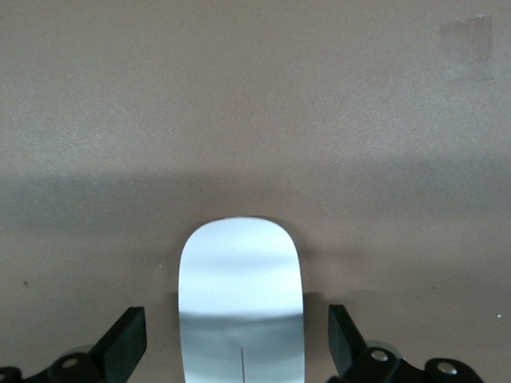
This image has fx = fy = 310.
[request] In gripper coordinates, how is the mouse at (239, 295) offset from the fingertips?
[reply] Right 0.1 centimeters / up 1.4 centimeters / back 1.1 centimeters.
